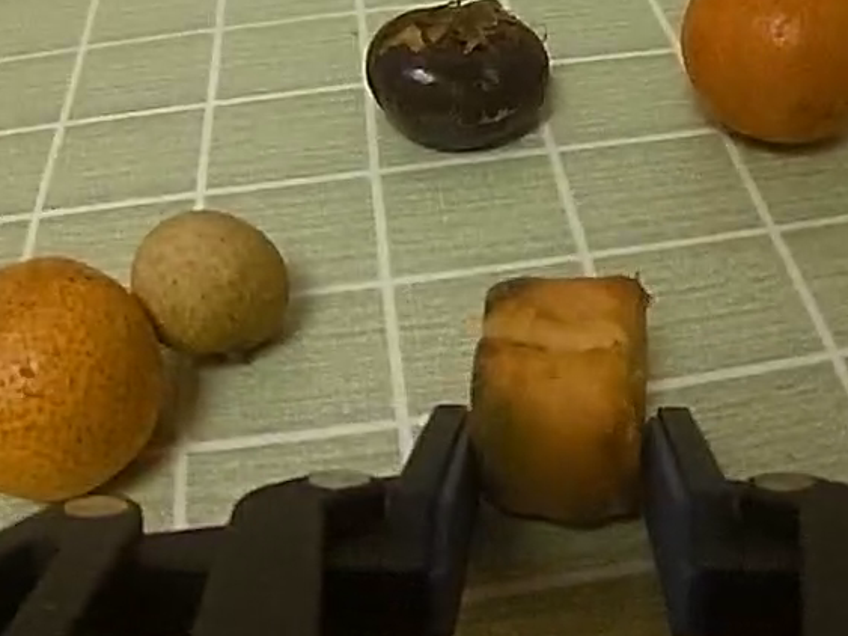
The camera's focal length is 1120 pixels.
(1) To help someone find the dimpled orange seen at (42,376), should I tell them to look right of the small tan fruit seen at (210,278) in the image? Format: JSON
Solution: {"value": "no"}
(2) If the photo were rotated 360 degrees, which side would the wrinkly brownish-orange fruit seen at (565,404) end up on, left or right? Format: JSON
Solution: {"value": "right"}
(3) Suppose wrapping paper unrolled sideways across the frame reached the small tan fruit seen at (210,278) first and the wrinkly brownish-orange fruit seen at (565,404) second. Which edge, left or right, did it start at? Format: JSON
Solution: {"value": "left"}
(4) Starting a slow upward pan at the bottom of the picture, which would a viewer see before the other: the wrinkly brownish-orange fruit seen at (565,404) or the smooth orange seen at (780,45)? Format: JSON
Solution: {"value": "the wrinkly brownish-orange fruit"}
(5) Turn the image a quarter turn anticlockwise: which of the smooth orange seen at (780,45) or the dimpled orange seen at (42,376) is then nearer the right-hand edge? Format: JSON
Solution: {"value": "the dimpled orange"}
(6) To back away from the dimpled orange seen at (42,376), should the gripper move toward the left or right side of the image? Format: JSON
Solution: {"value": "right"}
